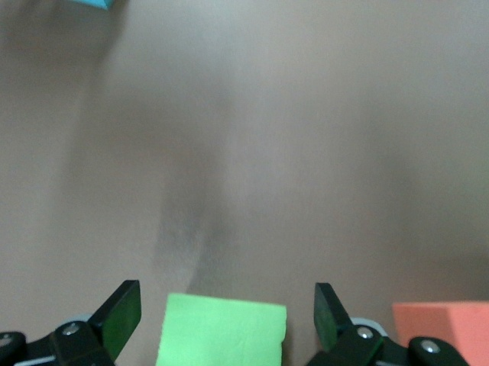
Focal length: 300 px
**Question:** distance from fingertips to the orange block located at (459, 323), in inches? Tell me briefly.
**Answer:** Right now, the orange block located at (459, 323) is 4.6 inches from the gripper tips.

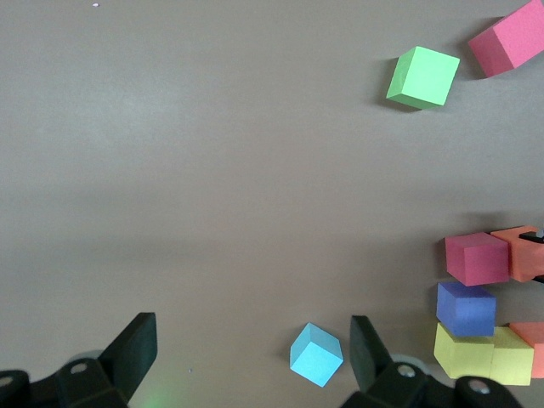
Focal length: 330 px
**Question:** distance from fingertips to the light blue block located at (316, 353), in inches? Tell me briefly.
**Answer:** Right now, the light blue block located at (316, 353) is 15.2 inches from the gripper tips.

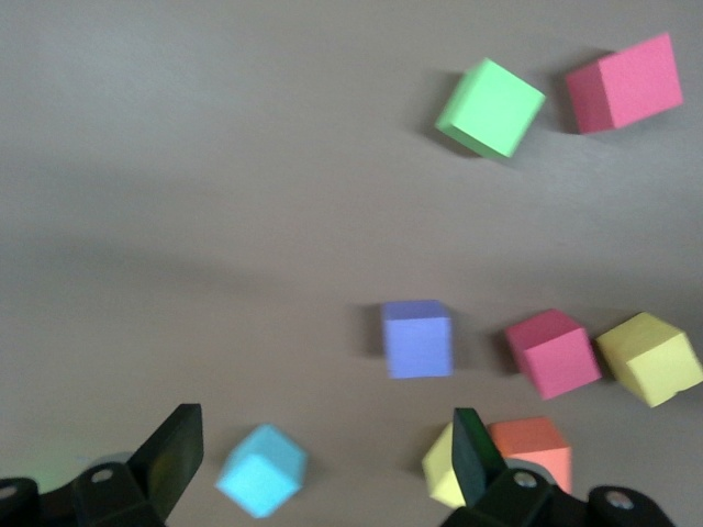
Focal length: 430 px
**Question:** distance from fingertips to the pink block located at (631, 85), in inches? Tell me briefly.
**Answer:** Right now, the pink block located at (631, 85) is 15.1 inches from the gripper tips.

